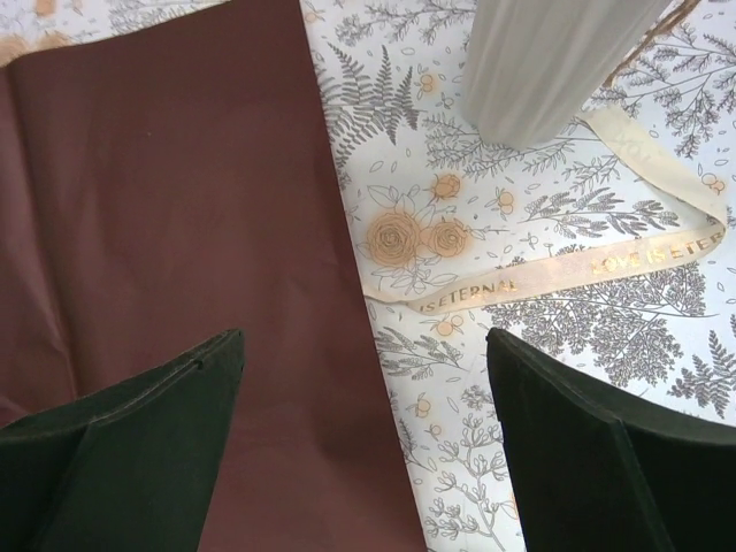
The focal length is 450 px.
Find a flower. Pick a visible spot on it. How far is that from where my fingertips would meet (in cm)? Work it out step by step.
Where the fingertips would meet: at (364, 339), depth ≈ 14.9 cm
Flower: at (392, 240), depth ≈ 34.4 cm
Forward = object depth - fingertip depth = 34.4 - 14.9 = 19.5 cm
Right of the fingertips ≈ 2.0 cm
Down from the fingertips ≈ -5.0 cm
Straight-line distance = sqrt(forward^2 + right^2 + down^2) = sqrt(19.5^2 + 2.0^2 + (-5.0)^2) = 20.2 cm
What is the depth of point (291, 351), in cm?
35.0
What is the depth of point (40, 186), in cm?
37.5
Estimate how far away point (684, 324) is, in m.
0.318
